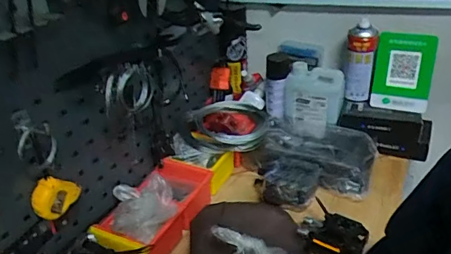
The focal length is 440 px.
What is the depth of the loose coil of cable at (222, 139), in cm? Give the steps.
Edge pixels: (178, 125), (269, 125)
Physical span ≈ 19.2 cm
Span in pixels = 269 - 178 = 91 px
Distance from the camera = focal length * physical span / span in pixels = 440 * 19.2 / 91 = 92.8 cm
